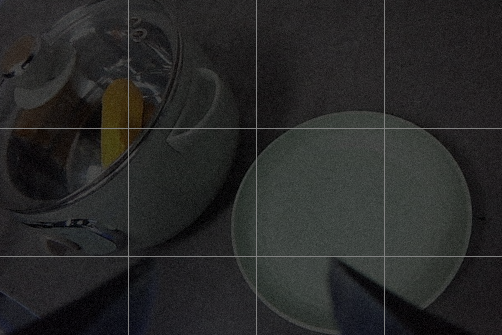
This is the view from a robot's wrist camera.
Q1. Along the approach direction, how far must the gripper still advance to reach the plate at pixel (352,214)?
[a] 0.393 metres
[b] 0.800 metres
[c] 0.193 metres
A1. [c] 0.193 metres

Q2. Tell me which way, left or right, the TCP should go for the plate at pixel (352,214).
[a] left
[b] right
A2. [b] right

